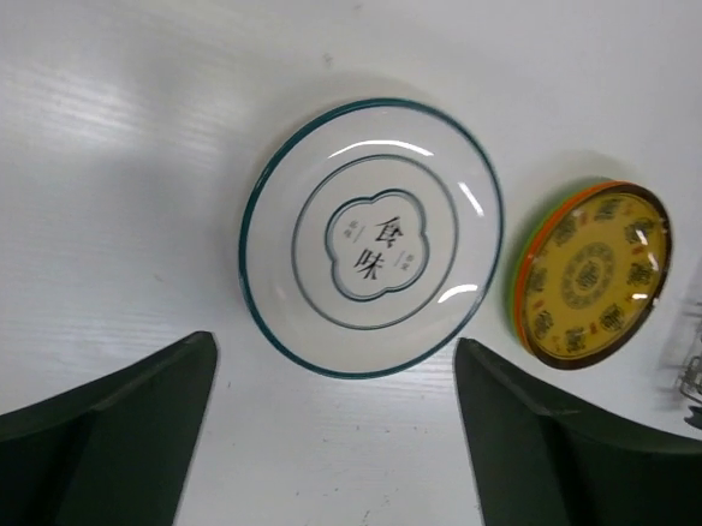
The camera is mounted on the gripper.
Operator: Project the fingertip-to-white plate at column 373, row 225 vector onto the approach axis: how long is it? No need to be exact.
Robot: Approx. 148 millimeters.
Operator: Looking at the image, is the white plate at column 373, row 225 situated on the gripper's left or right?
Robot: Hmm, right.
Operator: hmm, the golden-brown patterned plate at column 593, row 270... left of my hand or right?
Robot: Looks like right.
Operator: What's the remaining forward stroke to the golden-brown patterned plate at column 593, row 270? No need to be exact.
Robot: Approx. 169 millimeters.
